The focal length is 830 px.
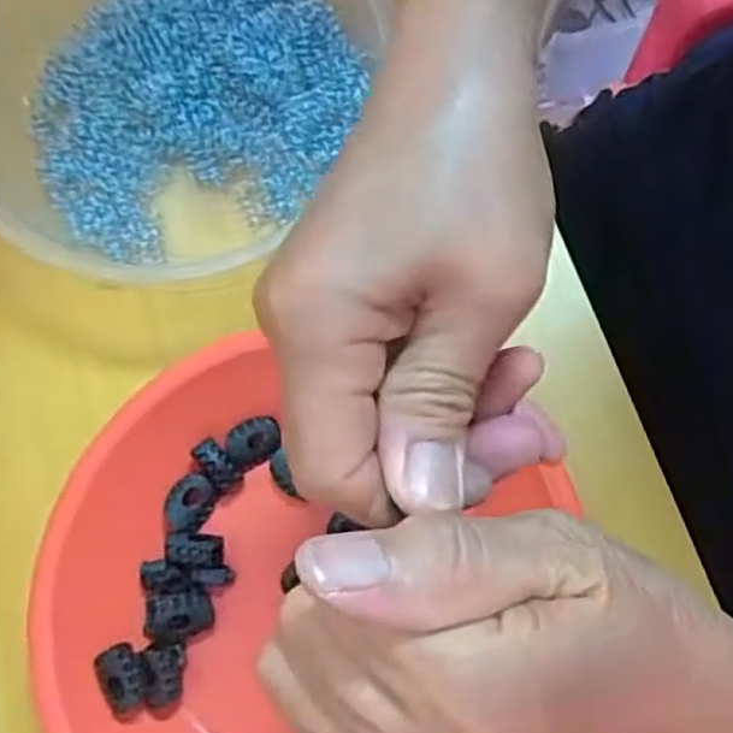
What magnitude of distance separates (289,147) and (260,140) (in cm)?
1.4

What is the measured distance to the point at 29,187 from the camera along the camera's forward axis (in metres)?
0.372

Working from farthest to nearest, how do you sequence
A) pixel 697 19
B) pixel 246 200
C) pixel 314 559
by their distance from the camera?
pixel 697 19 > pixel 246 200 > pixel 314 559

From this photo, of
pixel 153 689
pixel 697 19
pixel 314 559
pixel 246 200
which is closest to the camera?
pixel 314 559

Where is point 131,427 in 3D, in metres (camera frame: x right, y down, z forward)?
(-0.089, 0.023, 0.329)

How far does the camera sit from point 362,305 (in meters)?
0.190

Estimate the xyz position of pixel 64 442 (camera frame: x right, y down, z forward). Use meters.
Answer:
(-0.125, 0.031, 0.364)

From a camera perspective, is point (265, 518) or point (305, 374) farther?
point (265, 518)

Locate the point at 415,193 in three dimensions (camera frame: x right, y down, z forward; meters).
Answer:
(0.011, -0.040, 0.187)

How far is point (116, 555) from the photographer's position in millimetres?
330

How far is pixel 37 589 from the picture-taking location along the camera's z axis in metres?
0.319

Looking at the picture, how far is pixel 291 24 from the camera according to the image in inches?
14.56

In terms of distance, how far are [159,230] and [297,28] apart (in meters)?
0.110

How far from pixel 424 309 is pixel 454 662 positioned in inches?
3.14

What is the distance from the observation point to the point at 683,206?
378 mm

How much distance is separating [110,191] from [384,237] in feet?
0.727

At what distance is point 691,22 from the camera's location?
43.6 centimetres

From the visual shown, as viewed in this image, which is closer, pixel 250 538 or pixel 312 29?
pixel 250 538

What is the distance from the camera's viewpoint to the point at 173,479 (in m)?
0.334

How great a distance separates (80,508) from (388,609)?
0.191 metres

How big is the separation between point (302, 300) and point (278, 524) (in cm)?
16.4

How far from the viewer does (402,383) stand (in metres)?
0.202
